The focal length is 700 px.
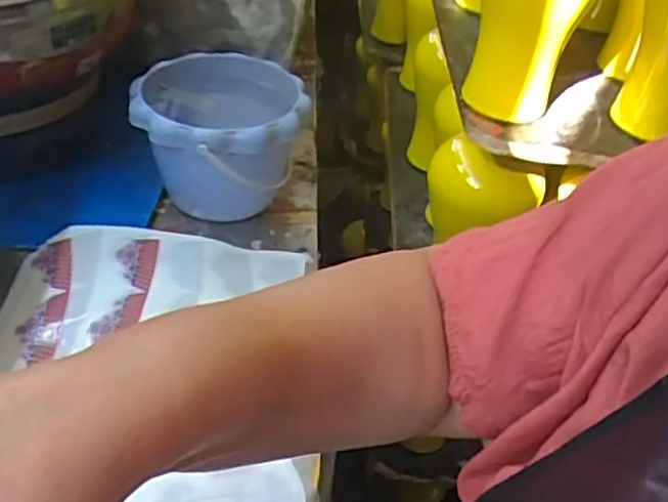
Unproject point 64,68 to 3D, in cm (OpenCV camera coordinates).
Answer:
(-22.7, -15.4, 58.9)

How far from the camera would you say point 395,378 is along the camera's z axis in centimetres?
30.5

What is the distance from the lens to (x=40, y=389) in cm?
17.9

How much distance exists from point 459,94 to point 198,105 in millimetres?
270

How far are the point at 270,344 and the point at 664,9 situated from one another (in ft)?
1.442

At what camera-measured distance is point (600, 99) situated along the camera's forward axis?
1.990ft

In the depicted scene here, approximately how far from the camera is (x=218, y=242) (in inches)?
25.20

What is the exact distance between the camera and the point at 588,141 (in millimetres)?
549

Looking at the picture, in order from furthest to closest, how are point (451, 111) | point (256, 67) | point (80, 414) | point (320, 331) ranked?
point (451, 111) > point (256, 67) > point (320, 331) > point (80, 414)

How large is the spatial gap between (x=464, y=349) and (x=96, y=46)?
45.7 centimetres

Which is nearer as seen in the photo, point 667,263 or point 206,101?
point 667,263

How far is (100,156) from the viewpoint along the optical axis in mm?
769

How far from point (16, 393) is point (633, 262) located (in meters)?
0.203

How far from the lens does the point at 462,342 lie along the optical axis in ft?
1.045

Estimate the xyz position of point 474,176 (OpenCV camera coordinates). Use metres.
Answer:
(0.126, -0.066, 0.625)

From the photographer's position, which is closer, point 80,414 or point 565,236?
point 80,414

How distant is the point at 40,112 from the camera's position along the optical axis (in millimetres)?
627

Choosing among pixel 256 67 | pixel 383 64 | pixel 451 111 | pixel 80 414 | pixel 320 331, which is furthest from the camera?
pixel 383 64

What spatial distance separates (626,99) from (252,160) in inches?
12.36

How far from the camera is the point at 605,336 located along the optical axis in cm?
25.7

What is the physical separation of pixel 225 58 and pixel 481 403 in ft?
1.665

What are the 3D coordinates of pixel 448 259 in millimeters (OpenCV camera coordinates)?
(55, 4, 336)

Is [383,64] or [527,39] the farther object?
[383,64]
